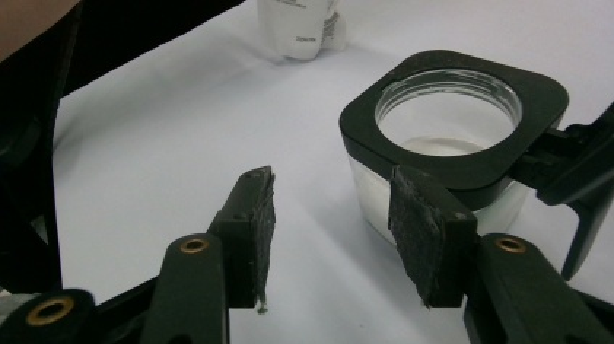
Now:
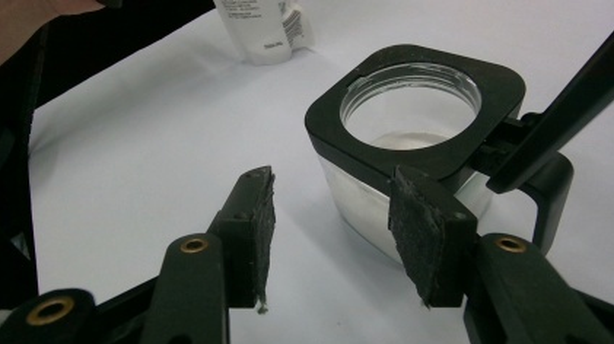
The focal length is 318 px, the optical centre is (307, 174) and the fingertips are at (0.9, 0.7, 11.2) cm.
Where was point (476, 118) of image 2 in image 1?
[517, 127]
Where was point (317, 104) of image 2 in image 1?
[351, 105]
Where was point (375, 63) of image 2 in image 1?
[410, 67]
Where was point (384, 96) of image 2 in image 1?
[416, 101]
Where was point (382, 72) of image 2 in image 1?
[418, 76]
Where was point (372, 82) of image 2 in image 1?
[406, 86]
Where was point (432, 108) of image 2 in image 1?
[465, 115]
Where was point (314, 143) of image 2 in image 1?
[346, 144]
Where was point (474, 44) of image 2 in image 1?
[516, 51]
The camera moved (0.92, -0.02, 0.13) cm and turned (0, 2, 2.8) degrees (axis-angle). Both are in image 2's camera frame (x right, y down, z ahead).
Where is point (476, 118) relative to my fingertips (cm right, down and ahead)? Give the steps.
Match in image 1: (517, 127)
Lens distortion: small
Corrected for the turn = (517, 127) rotated by (0, -2, -2.8) degrees = (499, 118)
Parallax in x = 499 - 476 = 23 px
Pixels from centre = 499 - 307 = 192 px
Depth = (focal length × move right - pixels from centre × move ahead) / parallax = (318 × 0.92 - 192 × 0.13) / 23 = (292.56 - 24.96) / 23 = 267.6 / 23 = 11.6 cm
Right of the camera = (x - centre x) × depth / focal length = (476 - 307) × 11.6 / 318 = 6.2 cm
Down from the camera = (y - centre y) × depth / focal length = (118 - 174) × 11.6 / 318 = -2.0 cm
Offset = (right, down, depth) - fingertips = (6.2, -2.0, 11.6) - (0.9, 0.7, 11.2) = (5.3, -2.7, 0.4) cm
Between the fingers? no
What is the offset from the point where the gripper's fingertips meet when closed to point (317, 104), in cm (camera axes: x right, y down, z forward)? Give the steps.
Match in image 1: (351, 105)
Lens distortion: small
Corrected for the turn = (351, 105) rotated by (0, -2, -2.8) degrees = (336, 103)
Parallax in x = 336 - 317 = 19 px
Pixels from centre = 336 - 307 = 29 px
Depth = (focal length × move right - pixels from centre × move ahead) / parallax = (318 × 0.92 - 29 × 0.13) / 19 = (292.56 - 3.77) / 19 = 288.79 / 19 = 15.2 cm
Right of the camera = (x - centre x) × depth / focal length = (317 - 307) × 15.2 / 318 = 0.5 cm
Down from the camera = (y - centre y) × depth / focal length = (104 - 174) × 15.2 / 318 = -3.3 cm
Offset = (right, down, depth) - fingertips = (0.5, -3.3, 15.2) - (0.9, 0.7, 11.2) = (-0.4, -4.0, 4.0) cm
Between the fingers? no
